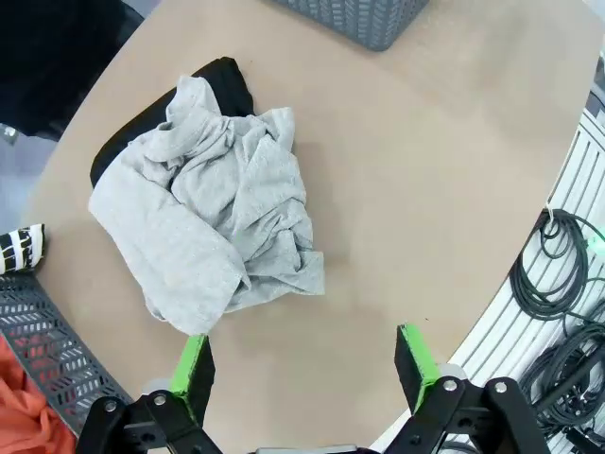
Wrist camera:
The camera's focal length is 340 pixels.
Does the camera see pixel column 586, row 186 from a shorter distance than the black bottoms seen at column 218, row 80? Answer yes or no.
No
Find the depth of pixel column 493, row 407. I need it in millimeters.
Maybe 80 mm.
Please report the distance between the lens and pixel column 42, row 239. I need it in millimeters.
Close to 385 mm.
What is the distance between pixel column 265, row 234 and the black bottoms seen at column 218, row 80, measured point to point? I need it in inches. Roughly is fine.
Estimated: 8 in.
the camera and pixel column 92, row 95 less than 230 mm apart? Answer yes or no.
No
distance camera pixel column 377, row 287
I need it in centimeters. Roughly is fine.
The camera is 35 cm from pixel column 377, row 287.
